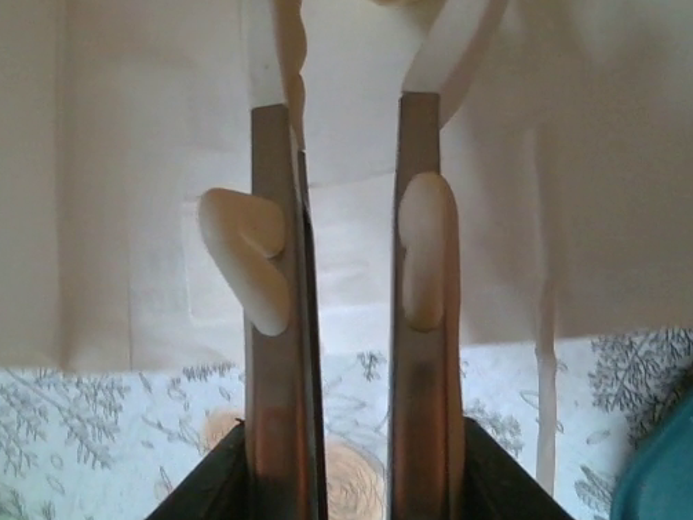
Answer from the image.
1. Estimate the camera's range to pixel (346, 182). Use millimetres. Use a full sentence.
The distance between the lens and pixel (346, 182) is 187 millimeters.
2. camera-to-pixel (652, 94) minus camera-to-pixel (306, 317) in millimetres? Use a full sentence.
From the viewpoint, pixel (652, 94) is farther than pixel (306, 317) by approximately 74 millimeters.
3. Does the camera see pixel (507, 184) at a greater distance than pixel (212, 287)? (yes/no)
No.
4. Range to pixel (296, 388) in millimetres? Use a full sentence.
By my estimate, pixel (296, 388) is 80 millimeters from the camera.
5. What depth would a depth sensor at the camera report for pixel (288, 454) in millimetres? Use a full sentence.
In this image, the depth of pixel (288, 454) is roughly 77 millimeters.
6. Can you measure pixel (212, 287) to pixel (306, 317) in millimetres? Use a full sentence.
As the crow flies, pixel (212, 287) to pixel (306, 317) is 130 millimeters.
